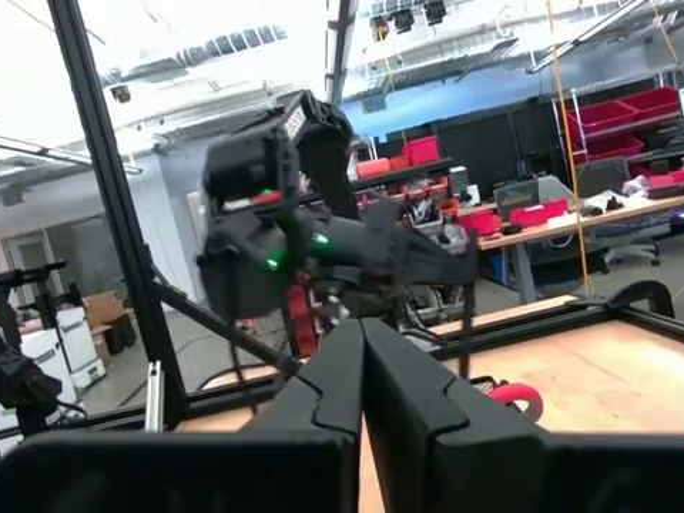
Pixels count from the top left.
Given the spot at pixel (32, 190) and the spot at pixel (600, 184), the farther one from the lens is the spot at pixel (32, 190).
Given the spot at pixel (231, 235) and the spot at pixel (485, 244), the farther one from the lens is the spot at pixel (485, 244).
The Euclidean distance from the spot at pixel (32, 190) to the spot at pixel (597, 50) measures 579 centimeters.
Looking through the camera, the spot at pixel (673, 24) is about 458 centimeters away.
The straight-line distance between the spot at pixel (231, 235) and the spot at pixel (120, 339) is 461 centimeters.
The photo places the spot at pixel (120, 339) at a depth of 436 centimeters.
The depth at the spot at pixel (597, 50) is 466 centimeters.
